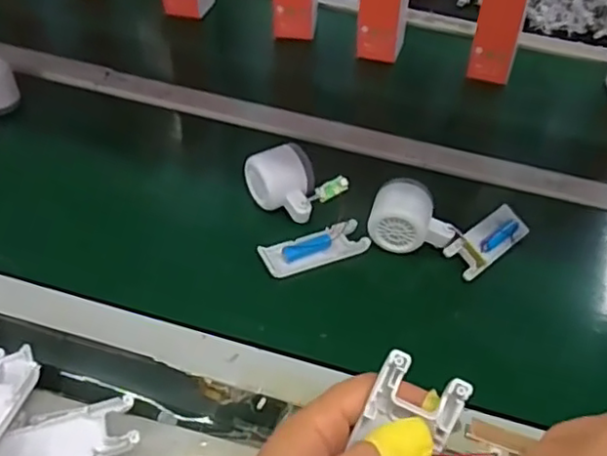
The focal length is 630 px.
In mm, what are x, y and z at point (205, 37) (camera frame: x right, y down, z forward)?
(-154, -307, 1077)

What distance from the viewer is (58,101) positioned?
81.0cm

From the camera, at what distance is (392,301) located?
0.603 metres

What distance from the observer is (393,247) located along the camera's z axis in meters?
0.612

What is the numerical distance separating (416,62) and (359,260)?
530 millimetres

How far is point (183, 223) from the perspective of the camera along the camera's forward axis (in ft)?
2.246

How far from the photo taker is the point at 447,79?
3.421 ft

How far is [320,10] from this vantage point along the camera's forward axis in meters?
0.963

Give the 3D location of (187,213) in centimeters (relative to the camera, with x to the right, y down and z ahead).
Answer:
(-12.0, -1.4, 69.3)

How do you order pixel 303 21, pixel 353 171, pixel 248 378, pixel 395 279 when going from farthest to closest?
pixel 303 21
pixel 353 171
pixel 395 279
pixel 248 378

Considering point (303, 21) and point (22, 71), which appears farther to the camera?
point (303, 21)

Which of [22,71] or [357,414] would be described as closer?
[357,414]

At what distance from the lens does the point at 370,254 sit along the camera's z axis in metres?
0.620

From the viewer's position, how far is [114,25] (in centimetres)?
113.1

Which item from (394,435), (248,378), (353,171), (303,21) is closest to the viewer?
(394,435)

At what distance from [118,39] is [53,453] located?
853 mm

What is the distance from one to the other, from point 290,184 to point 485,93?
0.398 m

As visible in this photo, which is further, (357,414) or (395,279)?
(395,279)

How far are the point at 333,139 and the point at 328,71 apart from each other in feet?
0.751

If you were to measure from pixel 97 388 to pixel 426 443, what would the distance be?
0.328 meters

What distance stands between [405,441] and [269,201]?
420mm

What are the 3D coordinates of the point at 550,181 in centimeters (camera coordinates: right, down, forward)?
(28.2, -5.3, 69.4)

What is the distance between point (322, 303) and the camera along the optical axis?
60.0 centimetres
